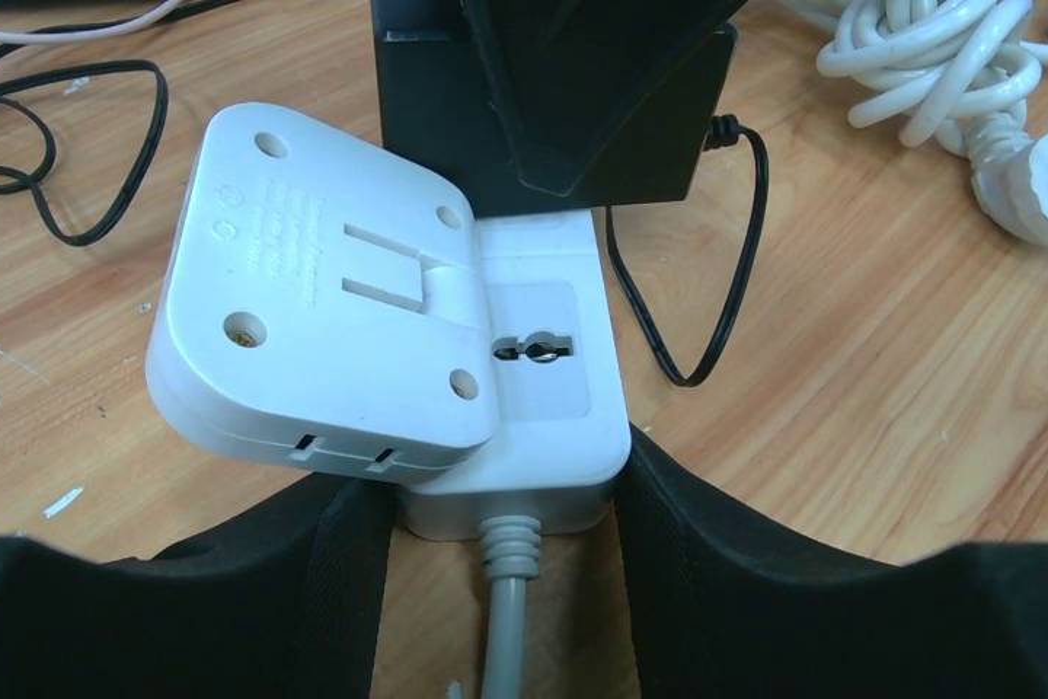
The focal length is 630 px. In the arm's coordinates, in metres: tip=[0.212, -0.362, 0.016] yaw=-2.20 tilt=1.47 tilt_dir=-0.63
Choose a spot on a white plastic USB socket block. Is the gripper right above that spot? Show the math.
White plastic USB socket block: pixel (382, 348)
Going straight down, the gripper lands at: (511, 434)
Error right in the picture ≈ -0.023 m
Error up in the picture ≈ -0.011 m, after correcting for the viewing angle (in raw pixels, the point is above the landing spot)
Picture right, in the arm's axes = (cos(yaw), sin(yaw)) = (cos(-2.20), sin(-2.20)) = (-0.589, -0.808)
Picture up, in the arm's axes = (-sin(yaw), cos(yaw)) = (0.808, -0.589)
Move = error right · picture right + error up · picture up = -0.023 · (-0.589, -0.808) + (-0.011) · (0.808, -0.589) = (0.005, 0.025) m
Target = tip + move = (0.212, -0.362) + (0.005, 0.025) = (0.217, -0.337) m
Distance to move = √(0.005² + 0.025²) = 0.025 m
Lined up (within 0.02 m)? 0.025 ≥ 0.02, so no
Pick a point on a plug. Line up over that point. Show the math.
Plug: pixel (1045, 181)
Going straight down, the gripper lands at: (511, 434)
Error right in the picture ≈ 0.152 m
Error up in the picture ≈ 0.077 m
Picture right, in the arm's axes = (cos(yaw), sin(yaw)) = (cos(-2.20), sin(-2.20)) = (-0.589, -0.808)
Picture up, in the arm's axes = (-sin(yaw), cos(yaw)) = (0.808, -0.589)
Move = error right · picture right + error up · picture up = 0.152 · (-0.589, -0.808) + 0.077 · (0.808, -0.589) = (-0.027, -0.168) m
Target = tip + move = (0.212, -0.362) + (-0.027, -0.168) = (0.185, -0.530) m
Distance to move = √((-0.027)² + (-0.168)²) = 0.170 m
Lined up before moving (within 0.02 m)? 0.170 ≥ 0.02, so no
